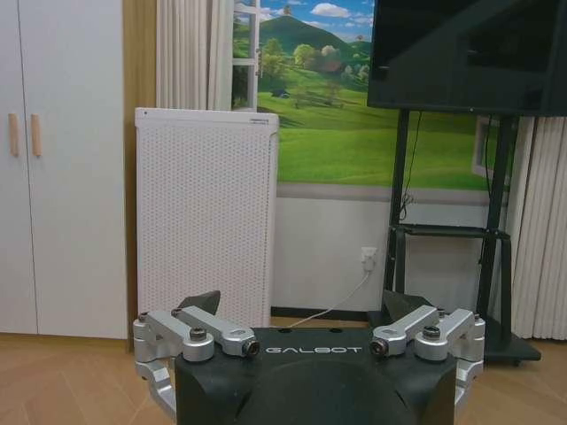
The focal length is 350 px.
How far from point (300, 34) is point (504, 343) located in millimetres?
1823

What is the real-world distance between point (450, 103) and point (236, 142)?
100.2 centimetres

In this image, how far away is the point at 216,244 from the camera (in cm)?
142.5

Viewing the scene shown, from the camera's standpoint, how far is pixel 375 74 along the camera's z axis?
5.104 feet

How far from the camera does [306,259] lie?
77.68 inches

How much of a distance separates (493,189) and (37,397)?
2.180m

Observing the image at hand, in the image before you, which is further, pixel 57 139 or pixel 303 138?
pixel 303 138

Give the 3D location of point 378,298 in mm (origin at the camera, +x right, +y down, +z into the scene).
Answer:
(534, 459, 1992)

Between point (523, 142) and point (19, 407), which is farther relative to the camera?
point (523, 142)

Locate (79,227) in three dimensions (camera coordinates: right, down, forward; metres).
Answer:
(-0.862, 0.040, 1.452)

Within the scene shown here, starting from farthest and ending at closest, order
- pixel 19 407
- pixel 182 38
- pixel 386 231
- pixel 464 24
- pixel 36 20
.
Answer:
pixel 386 231 → pixel 182 38 → pixel 464 24 → pixel 36 20 → pixel 19 407

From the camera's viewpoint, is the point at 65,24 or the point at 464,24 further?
the point at 464,24

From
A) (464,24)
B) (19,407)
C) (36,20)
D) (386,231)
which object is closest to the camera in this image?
(19,407)

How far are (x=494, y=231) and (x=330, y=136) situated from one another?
0.967 metres

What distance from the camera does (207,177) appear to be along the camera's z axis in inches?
54.53

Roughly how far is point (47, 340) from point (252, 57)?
5.527ft

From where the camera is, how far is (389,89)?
1570 millimetres

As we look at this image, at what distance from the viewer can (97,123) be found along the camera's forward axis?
4.547ft

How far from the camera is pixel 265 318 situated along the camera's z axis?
148.1cm

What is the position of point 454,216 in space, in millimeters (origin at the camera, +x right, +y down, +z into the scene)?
(929, -11, 1913)

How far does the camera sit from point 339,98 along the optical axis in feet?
6.019

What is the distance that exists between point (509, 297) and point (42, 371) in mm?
2093

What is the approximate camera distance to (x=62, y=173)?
1.418 metres
